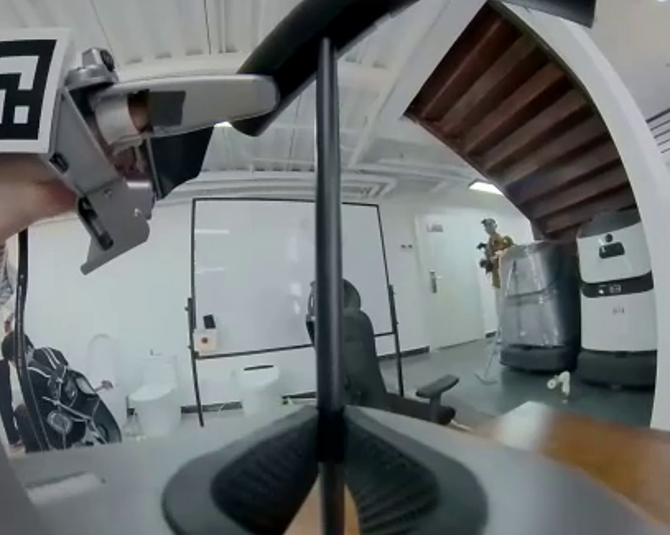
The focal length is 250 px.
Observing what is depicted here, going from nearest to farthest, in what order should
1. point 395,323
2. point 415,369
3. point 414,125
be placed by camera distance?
1. point 395,323
2. point 414,125
3. point 415,369

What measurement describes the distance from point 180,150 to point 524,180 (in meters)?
3.025

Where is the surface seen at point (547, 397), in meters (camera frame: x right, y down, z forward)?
(1.374, 0.813, 1.186)

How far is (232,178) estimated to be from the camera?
2544mm

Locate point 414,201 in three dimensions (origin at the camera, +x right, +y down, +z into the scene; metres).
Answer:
(1.195, -1.007, 3.641)

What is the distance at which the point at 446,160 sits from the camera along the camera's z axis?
9.818ft

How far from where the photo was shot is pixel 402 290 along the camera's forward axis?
130.77 inches

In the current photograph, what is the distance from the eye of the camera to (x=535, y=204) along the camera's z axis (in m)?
2.358

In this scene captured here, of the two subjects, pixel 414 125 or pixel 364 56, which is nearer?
pixel 364 56

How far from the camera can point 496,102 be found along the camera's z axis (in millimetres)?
1712

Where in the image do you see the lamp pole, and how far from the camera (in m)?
[326,196], 0.105 m

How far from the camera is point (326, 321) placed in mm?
99

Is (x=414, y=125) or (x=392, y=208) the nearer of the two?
(x=414, y=125)

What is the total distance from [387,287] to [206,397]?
2277mm

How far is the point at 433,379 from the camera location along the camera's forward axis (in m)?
2.154

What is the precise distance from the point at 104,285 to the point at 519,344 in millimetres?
4395

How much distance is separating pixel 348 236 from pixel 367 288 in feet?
1.207

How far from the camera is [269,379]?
2.161 metres
